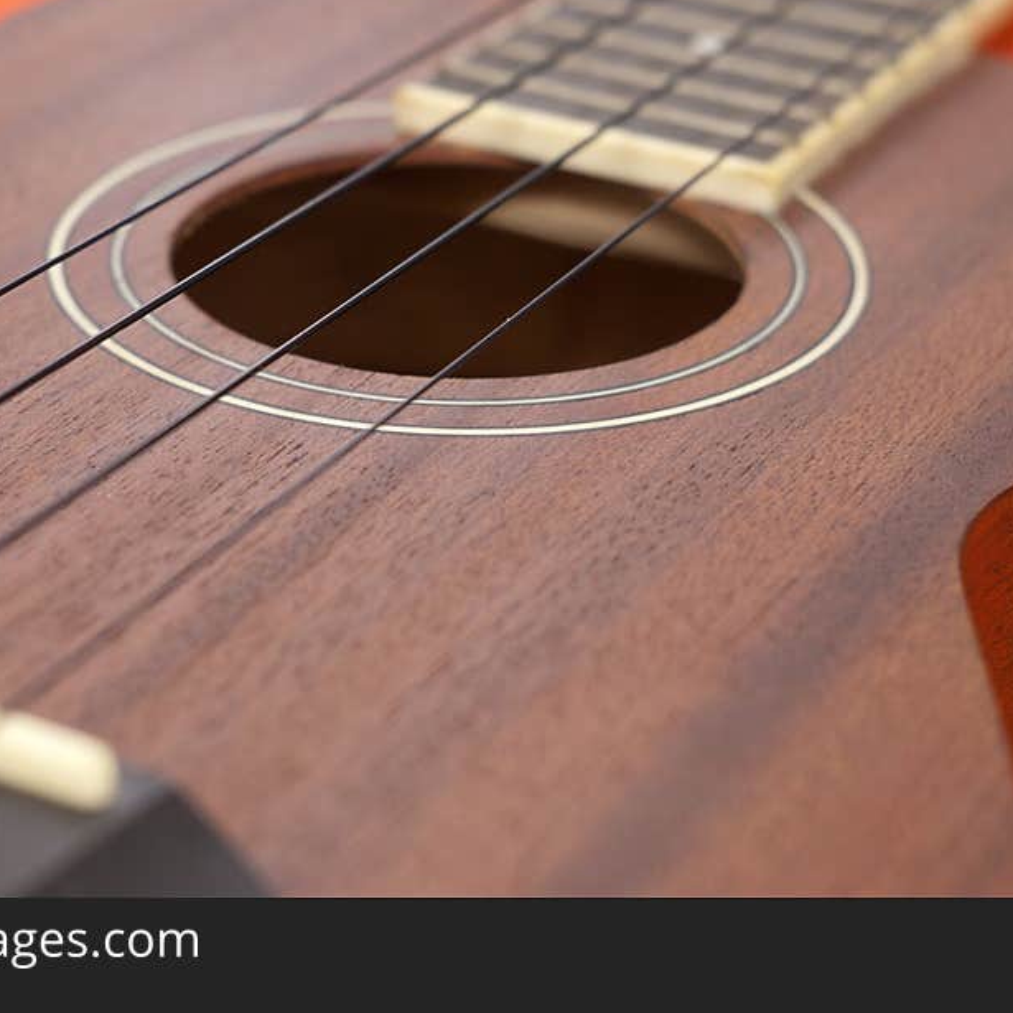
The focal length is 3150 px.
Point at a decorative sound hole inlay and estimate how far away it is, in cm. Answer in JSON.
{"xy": [457, 406], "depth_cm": 23.9}
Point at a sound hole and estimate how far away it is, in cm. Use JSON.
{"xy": [460, 272], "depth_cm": 30.3}
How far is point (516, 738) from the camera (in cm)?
20.5
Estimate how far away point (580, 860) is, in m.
0.197
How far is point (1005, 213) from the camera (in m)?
0.278
